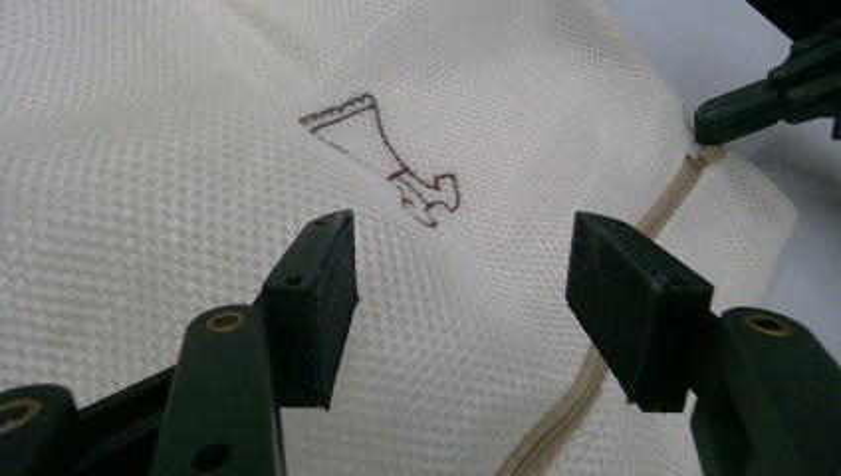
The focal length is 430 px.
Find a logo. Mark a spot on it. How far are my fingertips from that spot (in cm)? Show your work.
Where the fingertips would meet: pixel (459, 245), depth ~ 11.2 cm
Logo: pixel (383, 157), depth ~ 19.9 cm
Ahead = object depth - fingertip depth = 19.9 - 11.2 = 8.7 cm
Right of the fingertips ~ -2.7 cm
Down from the fingertips ~ -3.9 cm
Distance = sqrt(ahead**2 + right**2 + down**2) = sqrt(8.7**2 + (-2.7)**2 + (-3.9)**2) = 9.9 cm
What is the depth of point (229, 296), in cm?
13.5
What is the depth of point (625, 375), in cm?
8.2
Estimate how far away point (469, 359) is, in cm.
15.4
